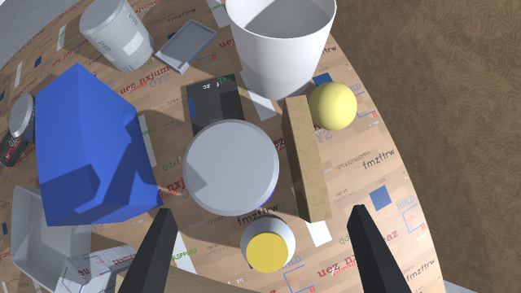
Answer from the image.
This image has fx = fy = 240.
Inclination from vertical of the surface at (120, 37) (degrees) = 0
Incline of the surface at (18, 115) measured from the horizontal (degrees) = 0
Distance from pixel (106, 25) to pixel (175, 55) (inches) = 4.6
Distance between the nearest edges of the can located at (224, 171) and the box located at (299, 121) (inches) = 0.7
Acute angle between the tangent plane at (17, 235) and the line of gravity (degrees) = 0
